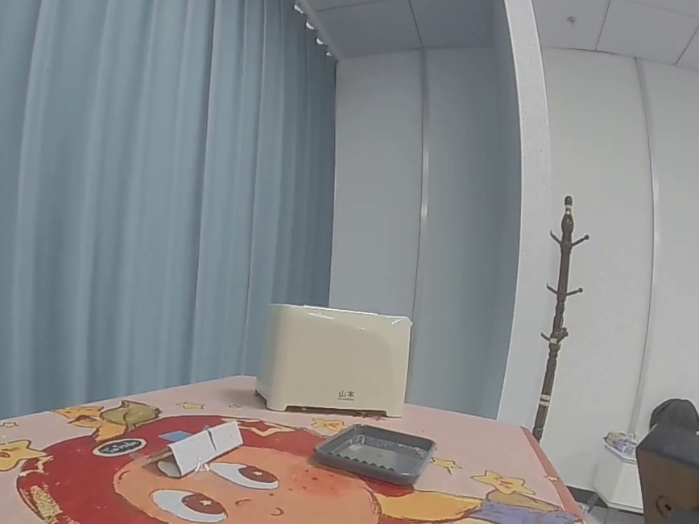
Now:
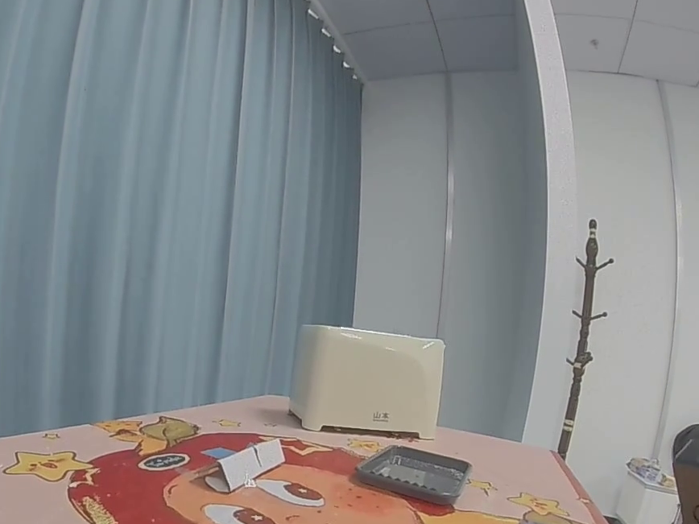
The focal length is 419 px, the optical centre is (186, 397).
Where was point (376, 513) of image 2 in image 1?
[330, 495]
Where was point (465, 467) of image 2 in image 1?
[428, 445]
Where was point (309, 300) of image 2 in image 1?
[284, 280]
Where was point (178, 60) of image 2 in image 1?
[144, 39]
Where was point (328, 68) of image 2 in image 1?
[300, 45]
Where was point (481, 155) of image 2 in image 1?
[457, 132]
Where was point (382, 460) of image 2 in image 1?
[343, 440]
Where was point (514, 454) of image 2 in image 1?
[481, 431]
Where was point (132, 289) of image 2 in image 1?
[101, 272]
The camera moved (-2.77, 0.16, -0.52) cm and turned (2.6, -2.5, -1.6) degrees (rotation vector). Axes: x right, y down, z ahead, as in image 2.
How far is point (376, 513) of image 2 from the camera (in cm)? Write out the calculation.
In image 1: (330, 495)
Lens distortion: too large to triangulate
Depth ≈ 32.6 cm
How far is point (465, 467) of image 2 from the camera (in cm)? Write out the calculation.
In image 1: (428, 445)
Lens distortion: too large to triangulate
Depth ≈ 43.5 cm
